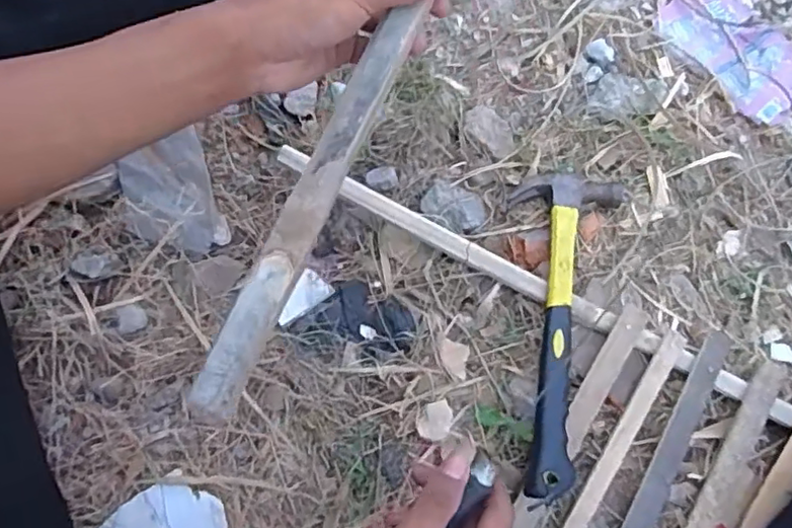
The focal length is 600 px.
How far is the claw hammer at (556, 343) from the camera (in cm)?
47.4
